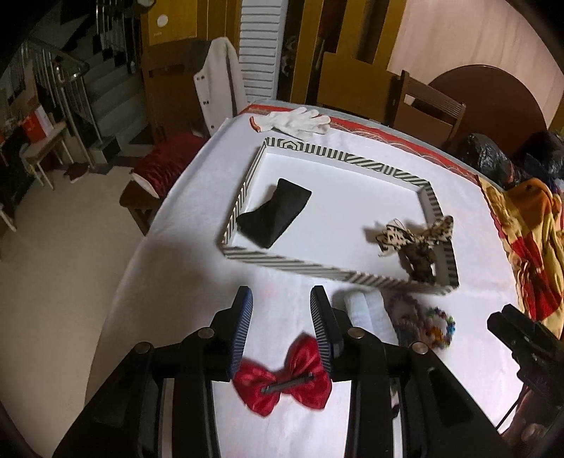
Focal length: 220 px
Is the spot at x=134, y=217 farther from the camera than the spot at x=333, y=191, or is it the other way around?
the spot at x=134, y=217
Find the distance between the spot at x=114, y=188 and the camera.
~127.7cm
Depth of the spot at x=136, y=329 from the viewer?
~19.8cm
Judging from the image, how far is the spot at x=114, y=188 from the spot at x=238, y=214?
~163.9cm
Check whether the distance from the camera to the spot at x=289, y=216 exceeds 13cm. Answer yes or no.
yes
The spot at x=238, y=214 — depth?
~27.4cm
